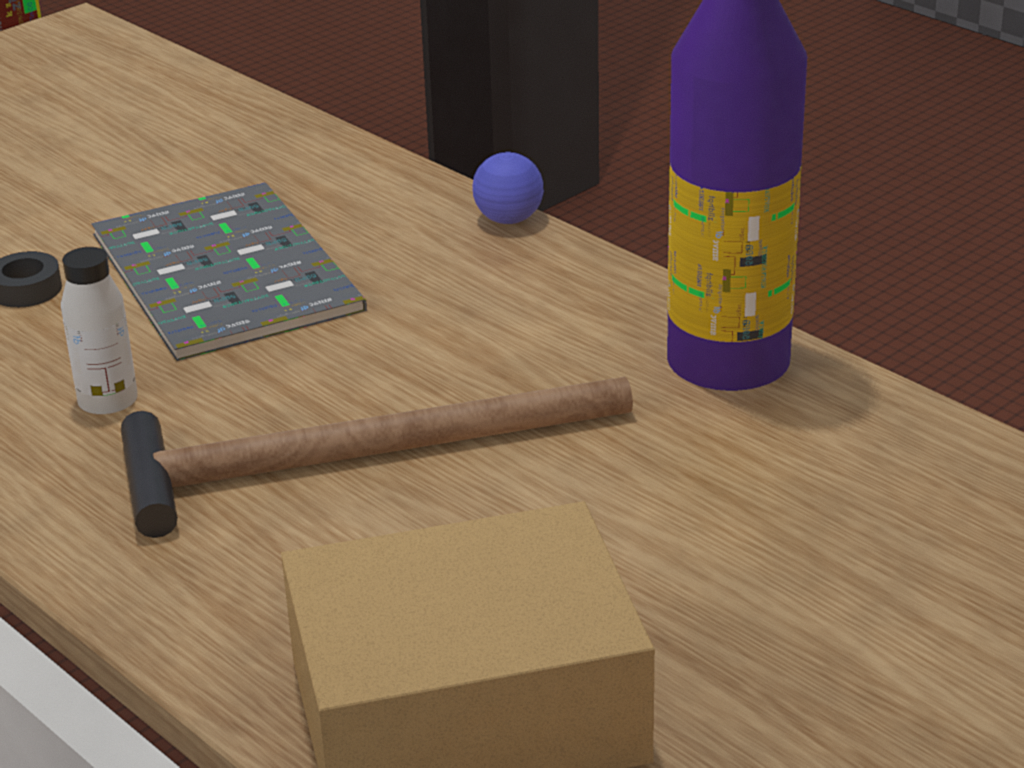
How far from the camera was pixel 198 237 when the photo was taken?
5.194ft

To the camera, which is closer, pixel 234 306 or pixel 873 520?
pixel 873 520

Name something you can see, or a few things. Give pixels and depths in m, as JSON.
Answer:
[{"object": "book", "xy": [226, 270], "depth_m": 1.537}, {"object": "box", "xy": [472, 647], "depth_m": 1.046}]

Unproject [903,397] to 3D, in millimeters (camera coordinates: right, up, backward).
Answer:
(270, -9, -1381)

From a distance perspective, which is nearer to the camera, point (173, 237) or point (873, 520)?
point (873, 520)

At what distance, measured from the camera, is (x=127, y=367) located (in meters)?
1.386

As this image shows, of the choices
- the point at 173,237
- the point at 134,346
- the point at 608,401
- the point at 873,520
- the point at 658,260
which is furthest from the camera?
the point at 658,260

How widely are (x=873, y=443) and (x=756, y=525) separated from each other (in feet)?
0.406

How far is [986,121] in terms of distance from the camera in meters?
3.510

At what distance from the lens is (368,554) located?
1115mm

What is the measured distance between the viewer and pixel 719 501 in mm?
1285

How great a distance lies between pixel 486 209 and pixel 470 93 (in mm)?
1289

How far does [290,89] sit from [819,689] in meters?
2.738

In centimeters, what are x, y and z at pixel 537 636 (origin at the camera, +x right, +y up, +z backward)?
(1.3, -13.3, -105.2)

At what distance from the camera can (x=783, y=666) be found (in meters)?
1.149

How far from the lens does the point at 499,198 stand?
5.166 feet

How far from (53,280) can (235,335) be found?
6.55 inches

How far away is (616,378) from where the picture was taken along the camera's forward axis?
136.6 centimetres
